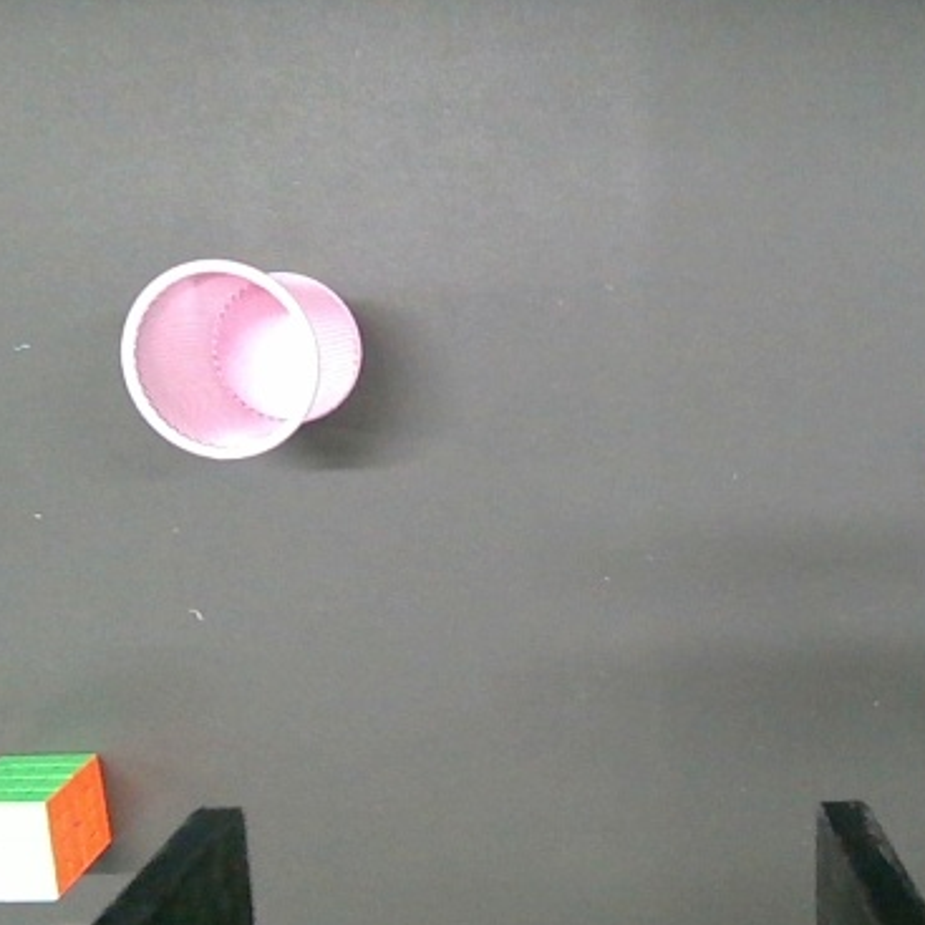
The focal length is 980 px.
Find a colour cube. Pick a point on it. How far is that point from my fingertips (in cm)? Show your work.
Where the fingertips would meet: at (536, 869), depth ≈ 16.4 cm
Colour cube: at (26, 822), depth ≈ 53.3 cm
Forward = object depth - fingertip depth = 53.3 - 16.4 = 36.9 cm
Right of the fingertips ≈ -30.4 cm
Down from the fingertips ≈ 11.6 cm
Total distance = √(forward² + right² + down²) = √(36.9² + (-30.4)² + 11.6²) = 49.2 cm
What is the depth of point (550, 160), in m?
0.515
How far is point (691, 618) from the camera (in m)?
0.566
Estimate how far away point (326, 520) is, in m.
0.556
